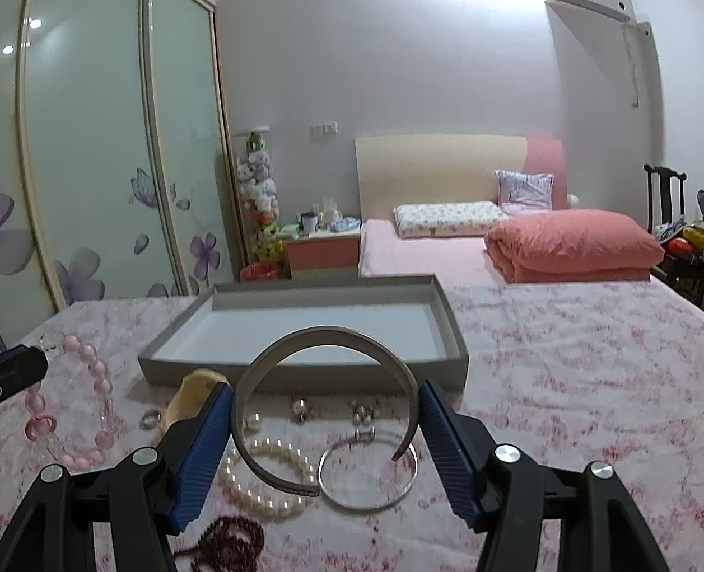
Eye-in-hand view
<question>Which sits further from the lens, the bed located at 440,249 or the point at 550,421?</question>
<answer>The bed located at 440,249 is deeper.</answer>
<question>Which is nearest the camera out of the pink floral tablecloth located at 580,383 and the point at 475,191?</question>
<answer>the pink floral tablecloth located at 580,383</answer>
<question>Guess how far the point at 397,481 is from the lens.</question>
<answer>Roughly 204 mm.</answer>
